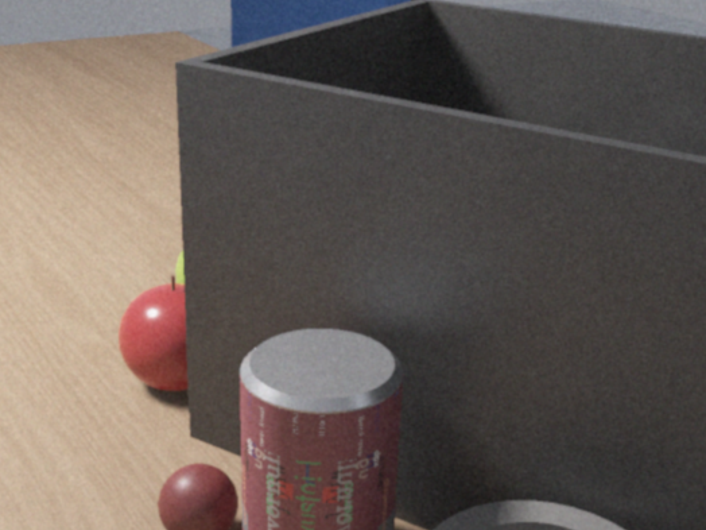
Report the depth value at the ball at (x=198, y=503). I'd say 51.1 centimetres.
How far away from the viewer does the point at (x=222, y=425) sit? Depth: 60.3 centimetres.
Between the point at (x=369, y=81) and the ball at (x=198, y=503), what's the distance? About 30.3 centimetres apart.
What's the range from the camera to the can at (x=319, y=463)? Roughly 46.0 centimetres.
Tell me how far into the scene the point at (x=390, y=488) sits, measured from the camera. 48.9 centimetres from the camera.
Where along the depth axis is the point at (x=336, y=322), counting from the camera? Somewhere near 53.4 centimetres.
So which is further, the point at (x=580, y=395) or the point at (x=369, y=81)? The point at (x=369, y=81) is further.
